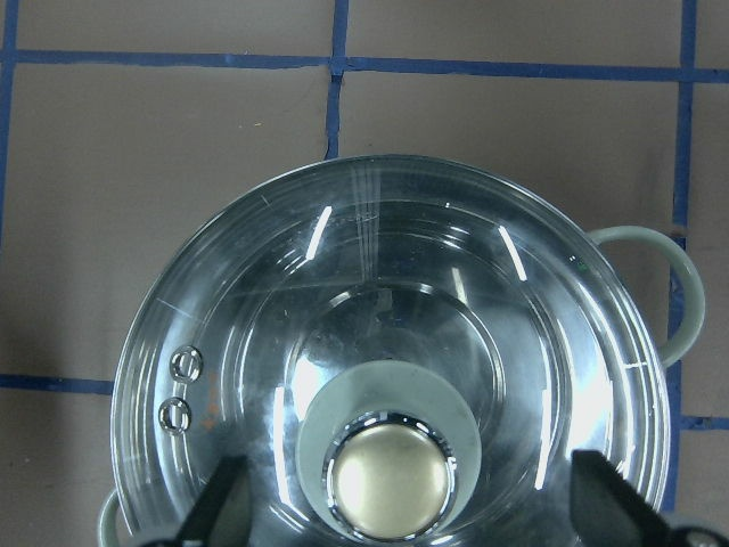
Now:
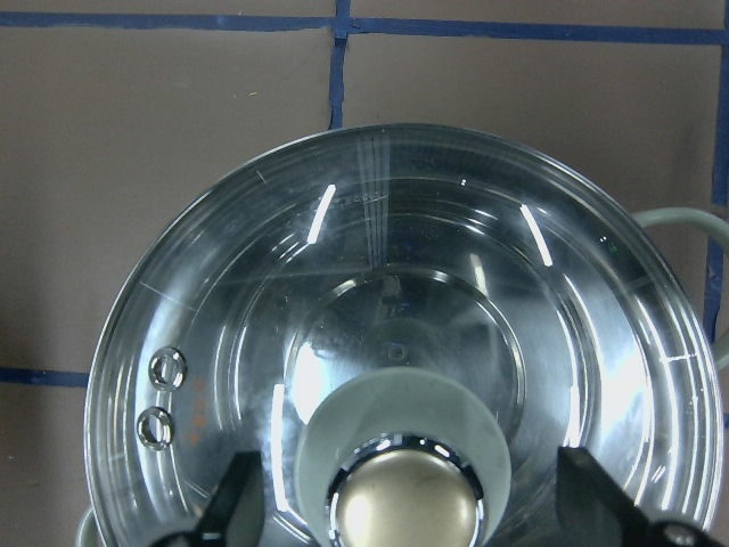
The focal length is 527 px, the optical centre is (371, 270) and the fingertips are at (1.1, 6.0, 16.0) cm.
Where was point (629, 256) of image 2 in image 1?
[590, 273]
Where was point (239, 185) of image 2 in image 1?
[248, 207]
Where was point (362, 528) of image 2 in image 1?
[353, 490]
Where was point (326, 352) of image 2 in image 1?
[323, 358]
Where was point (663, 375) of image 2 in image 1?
[622, 380]
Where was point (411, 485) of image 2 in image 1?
[394, 453]
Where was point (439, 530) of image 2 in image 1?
[417, 490]
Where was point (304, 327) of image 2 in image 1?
[304, 335]
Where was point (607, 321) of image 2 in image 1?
[577, 331]
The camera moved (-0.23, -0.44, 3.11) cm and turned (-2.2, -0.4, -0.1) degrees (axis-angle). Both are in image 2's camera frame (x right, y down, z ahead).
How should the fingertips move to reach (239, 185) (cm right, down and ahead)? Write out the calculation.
In image 1: (248, 207)
Lens distortion: small
Corrected for the turn = (248, 207) rotated by (2.2, 0.4, 0.1) degrees = (251, 186)
Parallax in x = 251 - 239 = 12 px
Pixels from centre = 251 - 371 = -120 px
Depth = (focal length * move right - pixels from centre * move ahead) / parallax = (527 * (-0.23) - (-120) * 3.11) / 12 = (-121.21 - (-373.2)) / 12 = 251.99 / 12 = 21.0 cm
Right of the camera = (x - centre x) * depth / focal length = (239 - 371) * 21.0 / 527 = -5.3 cm
Down from the camera = (y - centre y) * depth / focal length = (185 - 270) * 21.0 / 527 = -3.4 cm
Offset = (right, down, depth) - fingertips = (-5.3, -3.4, 21.0) - (1.1, 6.0, 16.0) = (-6.4, -9.4, 5.0) cm
Is that point where the fingertips would close? no
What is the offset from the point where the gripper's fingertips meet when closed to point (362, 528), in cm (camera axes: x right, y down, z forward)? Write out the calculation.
In image 1: (353, 490)
Lens distortion: small
Corrected for the turn = (353, 490) rotated by (2.2, 0.4, 0.1) degrees = (357, 467)
Parallax in y = 467 - 528 = -61 px
Pixels from centre = 467 - 270 = 197 px
Depth = (focal length * move down - pixels from centre * move ahead) / parallax = (527 * (-0.44) - 197 * 3.11) / (-61) = (-231.88 - 612.67) / (-61) = -844.55 / (-61) = 13.8 cm
Right of the camera = (x - centre x) * depth / focal length = (362 - 371) * 13.8 / 527 = -0.2 cm
Down from the camera = (y - centre y) * depth / focal length = (528 - 270) * 13.8 / 527 = 6.8 cm
Offset = (right, down, depth) - fingertips = (-0.2, 6.8, 13.8) - (1.1, 6.0, 16.0) = (-1.3, 0.8, -2.2) cm
Is that point where the fingertips would close? yes
